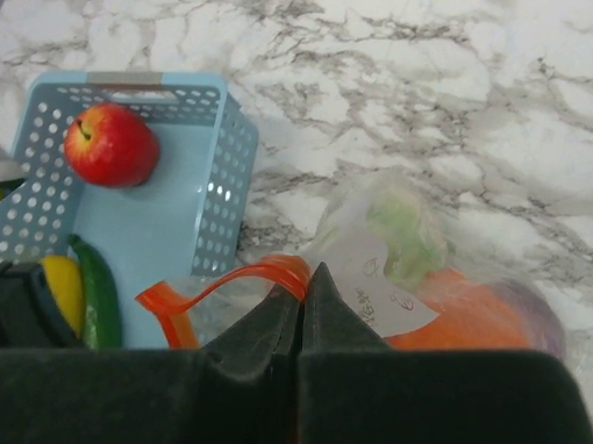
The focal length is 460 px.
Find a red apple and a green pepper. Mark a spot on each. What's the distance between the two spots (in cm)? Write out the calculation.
Red apple: pixel (111, 144), depth ≈ 40.1 cm
Green pepper: pixel (99, 292), depth ≈ 42.3 cm
Gap across the image ≈ 13.6 cm
Depth gap = 42.3 − 40.1 = 2.2 cm
Total distance = √(gap across the image² + depth gap²) = √(13.6² + 2.2²) = 13.8 cm
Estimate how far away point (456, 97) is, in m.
0.39
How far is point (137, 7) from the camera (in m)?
0.52
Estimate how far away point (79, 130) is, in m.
0.41
